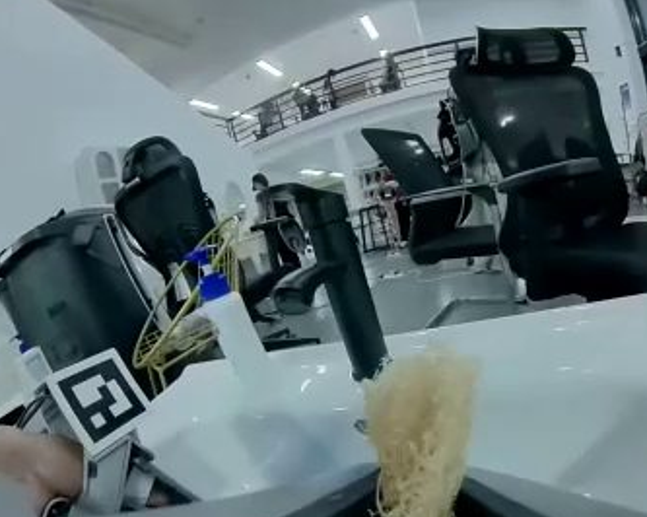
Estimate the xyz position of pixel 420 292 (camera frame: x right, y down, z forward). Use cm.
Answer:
(67.9, 23.2, 200.4)

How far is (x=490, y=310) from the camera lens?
1341mm

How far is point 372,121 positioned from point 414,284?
4.75 meters

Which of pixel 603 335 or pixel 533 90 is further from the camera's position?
pixel 533 90

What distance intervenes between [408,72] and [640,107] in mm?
4300

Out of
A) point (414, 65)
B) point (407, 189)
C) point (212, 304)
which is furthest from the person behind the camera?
point (414, 65)

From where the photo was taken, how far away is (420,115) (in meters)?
5.51

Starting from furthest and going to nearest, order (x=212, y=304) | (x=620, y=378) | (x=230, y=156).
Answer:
(x=230, y=156) > (x=212, y=304) > (x=620, y=378)

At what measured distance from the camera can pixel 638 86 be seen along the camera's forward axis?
2.69 m

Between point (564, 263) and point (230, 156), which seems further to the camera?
point (230, 156)

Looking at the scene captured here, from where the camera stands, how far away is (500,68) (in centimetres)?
72.8

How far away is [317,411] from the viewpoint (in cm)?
26.8

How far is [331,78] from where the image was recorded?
6242 millimetres

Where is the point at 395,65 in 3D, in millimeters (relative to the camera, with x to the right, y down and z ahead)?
(1205, -4013, 5607)

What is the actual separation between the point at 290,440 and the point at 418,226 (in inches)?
40.34

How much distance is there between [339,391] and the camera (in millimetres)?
280

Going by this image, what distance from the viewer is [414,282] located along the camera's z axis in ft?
7.50

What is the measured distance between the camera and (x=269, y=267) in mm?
1433

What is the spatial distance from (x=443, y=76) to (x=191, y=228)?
5945mm

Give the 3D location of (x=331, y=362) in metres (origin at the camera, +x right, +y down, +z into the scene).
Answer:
(0.005, 0.121, 0.338)

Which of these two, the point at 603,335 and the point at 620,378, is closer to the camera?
the point at 620,378

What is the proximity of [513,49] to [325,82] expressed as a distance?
643.0 cm

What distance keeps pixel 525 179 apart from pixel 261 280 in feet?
3.85
